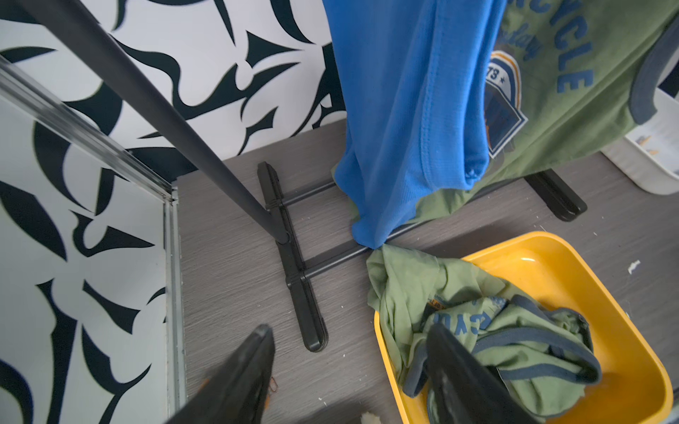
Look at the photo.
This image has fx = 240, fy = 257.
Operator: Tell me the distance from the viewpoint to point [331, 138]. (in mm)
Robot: It's roughly 627 millimeters from the lens.
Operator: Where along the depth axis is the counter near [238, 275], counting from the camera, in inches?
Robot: Its depth is about 19.1 inches.
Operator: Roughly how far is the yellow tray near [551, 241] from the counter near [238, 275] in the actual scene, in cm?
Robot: Around 58.1 centimeters, point to point.
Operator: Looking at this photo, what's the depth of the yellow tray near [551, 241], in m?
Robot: It's roughly 0.406 meters from the lens.
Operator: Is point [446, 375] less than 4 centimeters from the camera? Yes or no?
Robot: No
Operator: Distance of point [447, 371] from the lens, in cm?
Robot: 7.0 centimeters, roughly.
